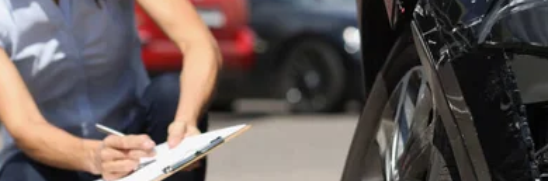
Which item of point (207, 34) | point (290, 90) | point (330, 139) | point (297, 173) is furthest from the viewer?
point (290, 90)

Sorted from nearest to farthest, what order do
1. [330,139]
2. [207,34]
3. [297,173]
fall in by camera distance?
1. [207,34]
2. [297,173]
3. [330,139]

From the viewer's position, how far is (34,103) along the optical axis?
12.8 ft

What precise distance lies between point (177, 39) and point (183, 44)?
3 centimetres

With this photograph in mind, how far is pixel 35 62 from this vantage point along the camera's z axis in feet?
13.4

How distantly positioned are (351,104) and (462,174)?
511 inches

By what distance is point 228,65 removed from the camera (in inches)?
512

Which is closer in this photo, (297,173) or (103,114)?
(103,114)

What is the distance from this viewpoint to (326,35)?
45.1 feet

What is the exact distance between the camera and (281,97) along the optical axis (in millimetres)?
14009

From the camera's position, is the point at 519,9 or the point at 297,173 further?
the point at 297,173

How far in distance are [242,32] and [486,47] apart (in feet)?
35.3

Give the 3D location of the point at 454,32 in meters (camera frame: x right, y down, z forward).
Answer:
(0.25, -0.08, 2.38)

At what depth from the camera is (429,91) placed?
2.79 metres

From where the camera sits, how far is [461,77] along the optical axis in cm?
234

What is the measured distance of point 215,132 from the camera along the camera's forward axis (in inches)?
130

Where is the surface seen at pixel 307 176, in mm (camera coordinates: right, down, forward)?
(169, 440, 8693)

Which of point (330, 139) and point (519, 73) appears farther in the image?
point (330, 139)

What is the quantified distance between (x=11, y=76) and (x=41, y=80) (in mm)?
239

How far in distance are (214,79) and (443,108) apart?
1.49 meters

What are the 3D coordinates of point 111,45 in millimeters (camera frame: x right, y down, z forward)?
(-398, -110, 4154)

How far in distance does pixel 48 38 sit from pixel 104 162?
695mm

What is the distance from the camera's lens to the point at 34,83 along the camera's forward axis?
13.5 feet
